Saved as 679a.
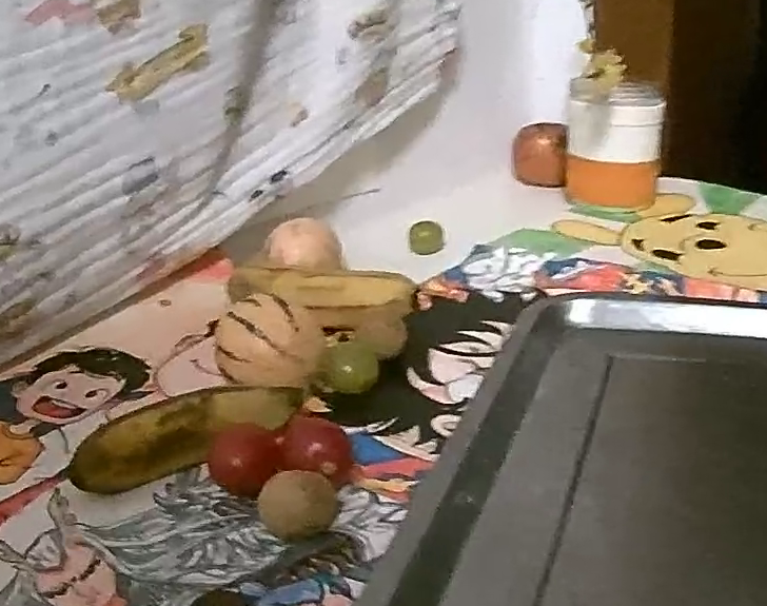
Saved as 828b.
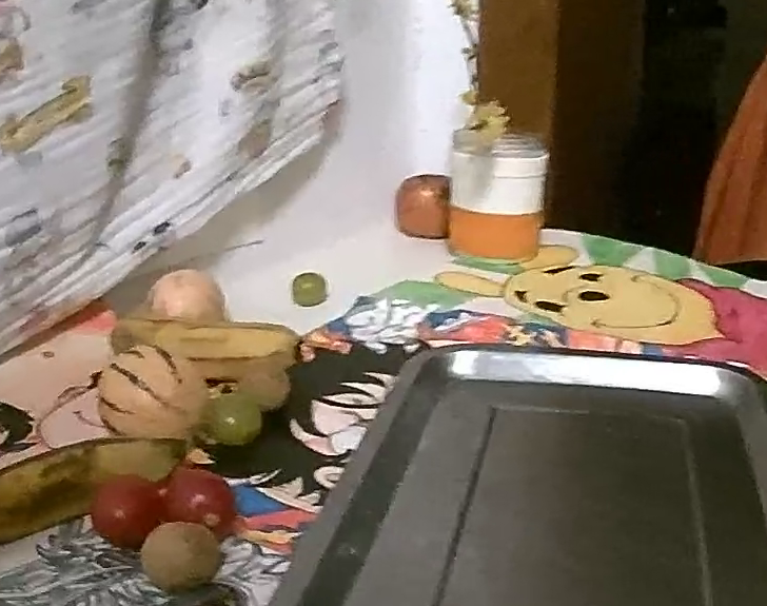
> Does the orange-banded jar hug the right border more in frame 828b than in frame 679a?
no
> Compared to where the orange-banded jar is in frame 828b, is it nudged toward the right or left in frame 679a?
right
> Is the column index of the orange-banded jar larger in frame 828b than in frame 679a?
no
